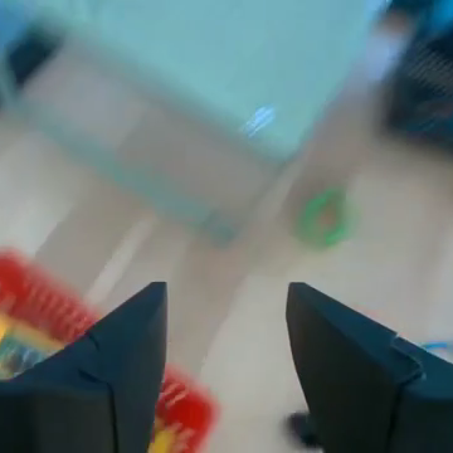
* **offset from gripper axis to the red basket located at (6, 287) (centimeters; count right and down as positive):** [-11.8, 5.8]
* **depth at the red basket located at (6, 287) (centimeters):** 24.0
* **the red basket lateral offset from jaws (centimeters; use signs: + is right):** -11.8
